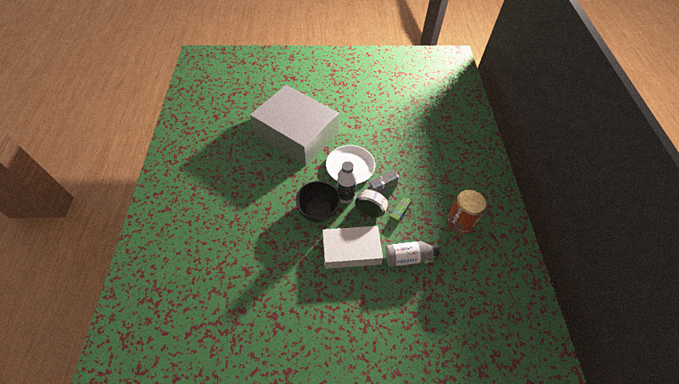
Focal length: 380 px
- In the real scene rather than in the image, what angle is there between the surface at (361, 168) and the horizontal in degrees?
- Around 0°.
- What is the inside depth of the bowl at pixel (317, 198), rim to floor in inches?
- Around 2.0 inches.
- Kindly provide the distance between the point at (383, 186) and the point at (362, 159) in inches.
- Around 5.4 inches.
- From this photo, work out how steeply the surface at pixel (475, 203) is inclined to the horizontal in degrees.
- Around 0°.
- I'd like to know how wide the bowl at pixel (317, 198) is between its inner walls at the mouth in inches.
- Around 4.3 inches.
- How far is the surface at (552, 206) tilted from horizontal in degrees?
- Around 90°.
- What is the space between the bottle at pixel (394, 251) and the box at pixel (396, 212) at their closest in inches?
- Around 2.8 inches.
